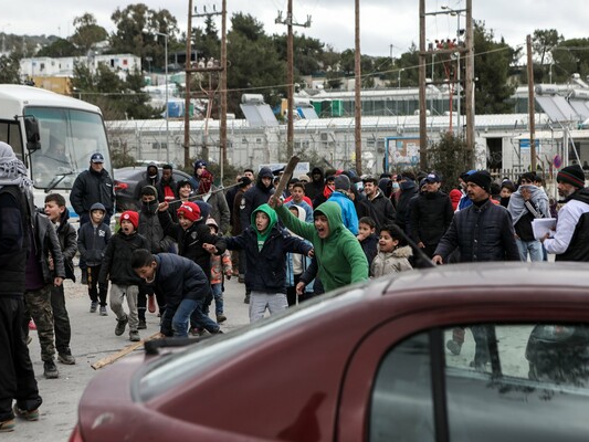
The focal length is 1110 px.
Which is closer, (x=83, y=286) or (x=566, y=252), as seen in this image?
(x=566, y=252)

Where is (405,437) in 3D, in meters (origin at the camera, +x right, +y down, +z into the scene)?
(0.31, 0.61, 3.13)

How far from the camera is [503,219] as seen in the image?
396 inches

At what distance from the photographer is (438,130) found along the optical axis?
52.3 m

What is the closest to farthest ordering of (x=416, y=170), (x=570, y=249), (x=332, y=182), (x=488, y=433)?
(x=488, y=433), (x=570, y=249), (x=332, y=182), (x=416, y=170)

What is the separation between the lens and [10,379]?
7.55 meters

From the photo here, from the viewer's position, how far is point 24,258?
7.69 metres

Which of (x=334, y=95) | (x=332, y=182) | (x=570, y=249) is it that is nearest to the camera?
(x=570, y=249)

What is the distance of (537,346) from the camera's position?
3398 millimetres

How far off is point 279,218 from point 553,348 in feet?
22.3

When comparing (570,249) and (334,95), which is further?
(334,95)

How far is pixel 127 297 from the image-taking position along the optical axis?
12.5 metres

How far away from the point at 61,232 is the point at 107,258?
36.4 inches

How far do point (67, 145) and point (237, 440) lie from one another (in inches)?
716

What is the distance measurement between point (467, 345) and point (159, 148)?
5768cm

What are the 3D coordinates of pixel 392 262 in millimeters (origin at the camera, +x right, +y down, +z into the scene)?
(900, 379, 10148)

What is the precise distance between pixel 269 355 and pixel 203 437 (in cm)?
31

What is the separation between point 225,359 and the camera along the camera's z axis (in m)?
3.38

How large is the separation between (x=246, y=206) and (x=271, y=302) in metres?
5.18

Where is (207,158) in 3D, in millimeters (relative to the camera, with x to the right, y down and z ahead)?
(-3628, -2595, 46005)

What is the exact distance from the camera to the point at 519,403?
3271mm

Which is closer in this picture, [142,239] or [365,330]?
[365,330]

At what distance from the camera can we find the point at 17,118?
19589 mm
